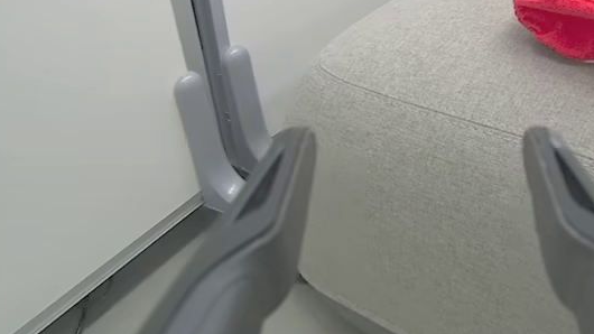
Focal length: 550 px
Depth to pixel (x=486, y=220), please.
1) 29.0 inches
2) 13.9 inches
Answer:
2
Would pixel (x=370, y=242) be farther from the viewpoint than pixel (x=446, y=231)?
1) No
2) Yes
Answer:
2
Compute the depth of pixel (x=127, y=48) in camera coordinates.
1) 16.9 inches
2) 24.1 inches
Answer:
2
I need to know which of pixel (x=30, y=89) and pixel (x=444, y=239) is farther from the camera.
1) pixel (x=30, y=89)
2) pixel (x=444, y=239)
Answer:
1
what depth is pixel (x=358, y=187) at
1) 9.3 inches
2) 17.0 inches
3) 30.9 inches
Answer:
2
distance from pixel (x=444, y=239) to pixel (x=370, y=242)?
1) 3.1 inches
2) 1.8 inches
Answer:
1
